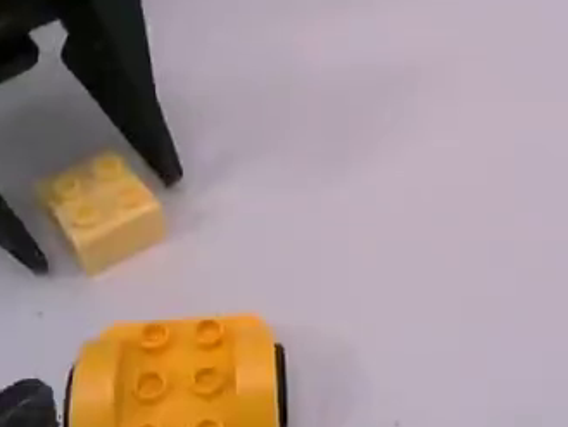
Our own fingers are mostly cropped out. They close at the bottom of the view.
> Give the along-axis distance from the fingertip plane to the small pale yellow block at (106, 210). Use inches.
~5.4 inches
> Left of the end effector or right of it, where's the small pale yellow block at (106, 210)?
Left
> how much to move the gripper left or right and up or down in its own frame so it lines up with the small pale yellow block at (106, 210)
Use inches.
3.9 inches left, then 1.8 inches down
